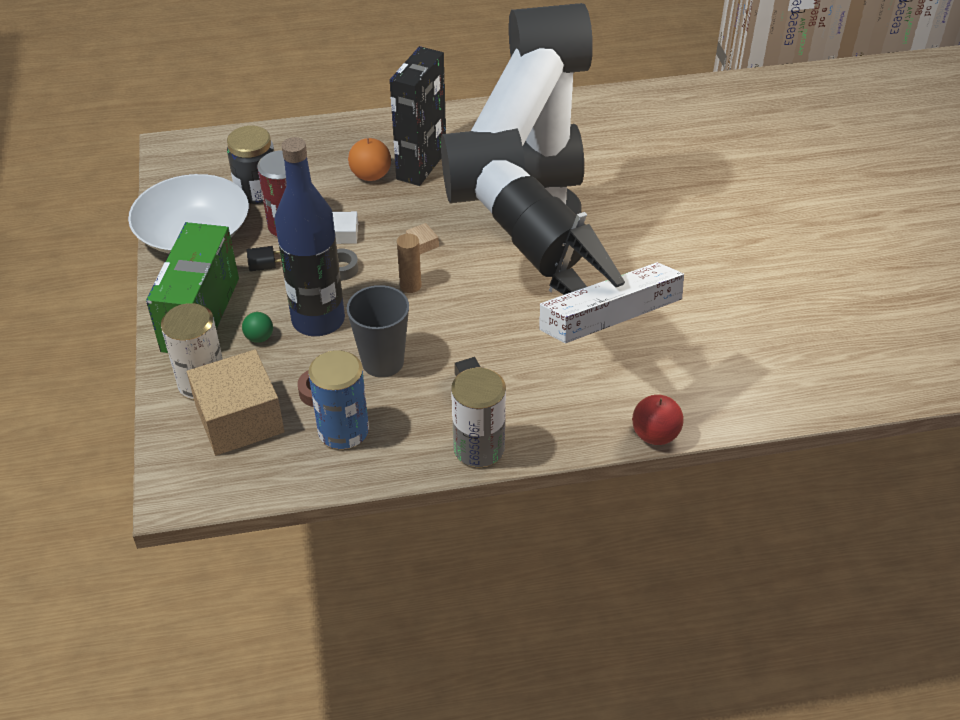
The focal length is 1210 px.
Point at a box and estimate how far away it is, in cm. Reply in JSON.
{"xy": [418, 114], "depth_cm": 182.8}
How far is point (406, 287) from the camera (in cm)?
174.6
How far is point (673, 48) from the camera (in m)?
3.412
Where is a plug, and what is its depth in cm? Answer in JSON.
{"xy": [262, 258], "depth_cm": 177.2}
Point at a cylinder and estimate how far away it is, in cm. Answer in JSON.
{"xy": [409, 263], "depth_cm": 171.1}
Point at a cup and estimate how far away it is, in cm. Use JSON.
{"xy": [379, 342], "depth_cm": 157.7}
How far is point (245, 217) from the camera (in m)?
1.802
